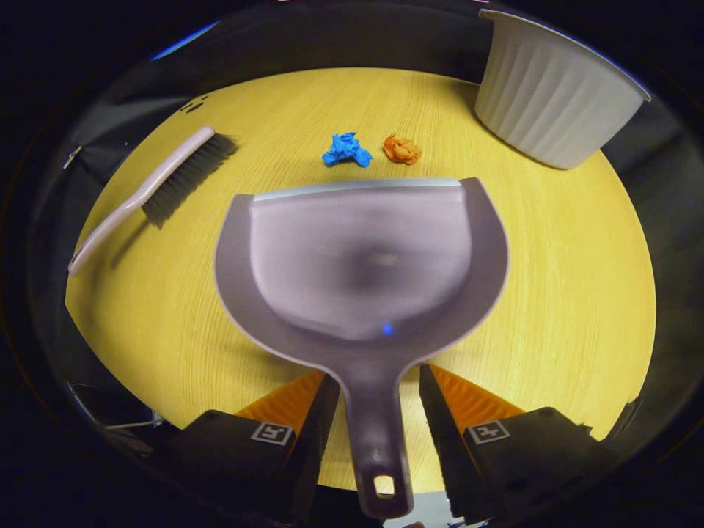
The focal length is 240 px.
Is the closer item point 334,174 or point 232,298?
point 232,298

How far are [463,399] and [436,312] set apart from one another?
75 millimetres

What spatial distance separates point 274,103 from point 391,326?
0.404 meters

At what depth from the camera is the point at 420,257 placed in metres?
0.168

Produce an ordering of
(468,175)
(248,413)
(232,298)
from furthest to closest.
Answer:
(468,175) → (232,298) → (248,413)

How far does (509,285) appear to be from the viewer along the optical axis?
167 millimetres

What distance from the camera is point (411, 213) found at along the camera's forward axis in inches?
6.87

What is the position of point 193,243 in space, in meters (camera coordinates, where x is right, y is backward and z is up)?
(-0.167, -0.206, 0.026)

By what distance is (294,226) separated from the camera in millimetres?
183

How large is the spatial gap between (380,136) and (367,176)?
2.92 inches

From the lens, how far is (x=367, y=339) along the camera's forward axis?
0.155 meters

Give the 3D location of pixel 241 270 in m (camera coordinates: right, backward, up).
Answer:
(-0.086, -0.168, -0.006)

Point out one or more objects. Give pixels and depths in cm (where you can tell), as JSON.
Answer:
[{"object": "yellow desktop", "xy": [567, 294], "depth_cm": 15.6}, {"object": "orange paper wad", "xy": [402, 148], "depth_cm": 20.2}, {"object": "blue paper wad", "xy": [345, 151], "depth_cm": 20.5}, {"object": "small broom", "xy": [149, 183]}, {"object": "ribbed white garbage bin", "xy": [553, 95]}]

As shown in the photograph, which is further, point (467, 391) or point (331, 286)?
point (331, 286)

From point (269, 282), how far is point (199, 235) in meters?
0.115

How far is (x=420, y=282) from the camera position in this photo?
164mm

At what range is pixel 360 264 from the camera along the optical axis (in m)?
0.174

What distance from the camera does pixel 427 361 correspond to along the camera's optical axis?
6.07 inches
